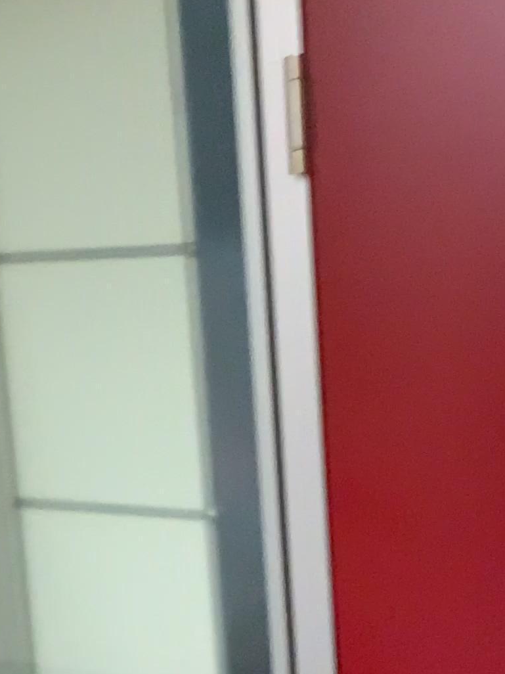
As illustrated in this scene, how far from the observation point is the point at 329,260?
1150 mm

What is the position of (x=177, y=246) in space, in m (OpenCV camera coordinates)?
(-0.10, -0.12, 1.34)

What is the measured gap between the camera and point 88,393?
1430 millimetres

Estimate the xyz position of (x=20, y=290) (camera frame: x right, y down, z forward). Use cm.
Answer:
(-32, -6, 145)

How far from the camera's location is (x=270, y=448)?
1.20 m

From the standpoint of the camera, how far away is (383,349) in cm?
114

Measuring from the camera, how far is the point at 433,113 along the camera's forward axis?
1084 mm

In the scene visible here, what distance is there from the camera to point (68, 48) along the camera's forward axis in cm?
137

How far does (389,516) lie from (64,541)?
534mm

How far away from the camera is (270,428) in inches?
47.3

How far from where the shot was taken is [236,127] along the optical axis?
1.21m

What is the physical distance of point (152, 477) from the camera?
141 cm

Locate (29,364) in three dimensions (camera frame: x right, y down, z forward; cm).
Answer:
(-31, 4, 146)
